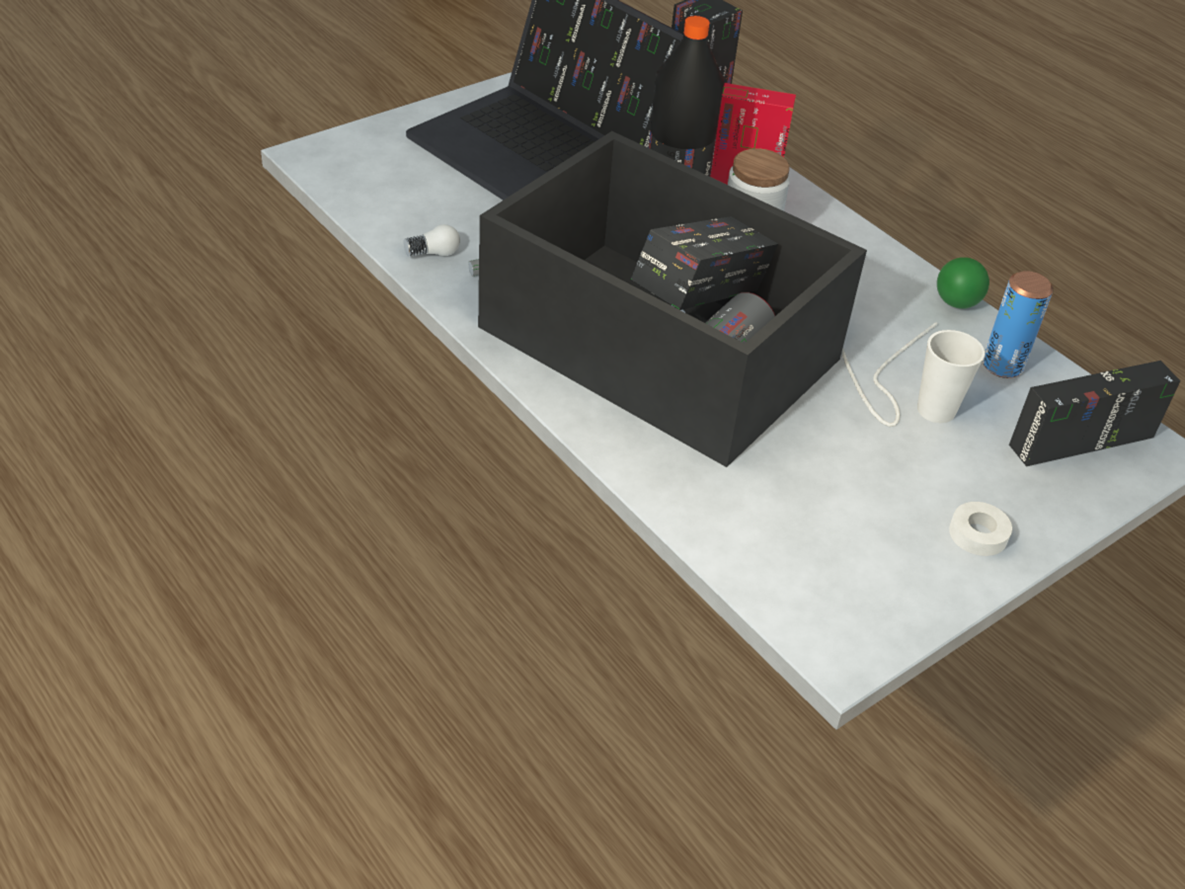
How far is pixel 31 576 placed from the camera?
7.897ft

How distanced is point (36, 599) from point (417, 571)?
2.109ft

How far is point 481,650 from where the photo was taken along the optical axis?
2.36 meters

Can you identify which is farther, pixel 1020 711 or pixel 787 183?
pixel 1020 711

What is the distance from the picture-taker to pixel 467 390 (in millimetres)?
2828

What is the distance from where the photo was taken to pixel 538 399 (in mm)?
1680

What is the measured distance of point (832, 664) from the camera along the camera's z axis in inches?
55.91

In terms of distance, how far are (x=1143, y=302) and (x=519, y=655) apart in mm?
1756

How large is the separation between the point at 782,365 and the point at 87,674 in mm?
1315

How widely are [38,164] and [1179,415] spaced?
2633mm

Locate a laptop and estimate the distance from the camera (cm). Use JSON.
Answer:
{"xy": [556, 94], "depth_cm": 212.7}

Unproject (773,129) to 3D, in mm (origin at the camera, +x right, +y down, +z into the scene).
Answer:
(251, -436, 1941)

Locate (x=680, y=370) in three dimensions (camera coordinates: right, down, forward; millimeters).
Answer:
(100, -83, 1579)

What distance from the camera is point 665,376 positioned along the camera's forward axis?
1.60m

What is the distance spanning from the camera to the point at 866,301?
1.86m

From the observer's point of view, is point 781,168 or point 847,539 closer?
point 847,539

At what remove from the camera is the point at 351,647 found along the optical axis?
7.688 ft

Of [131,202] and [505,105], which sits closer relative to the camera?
[505,105]
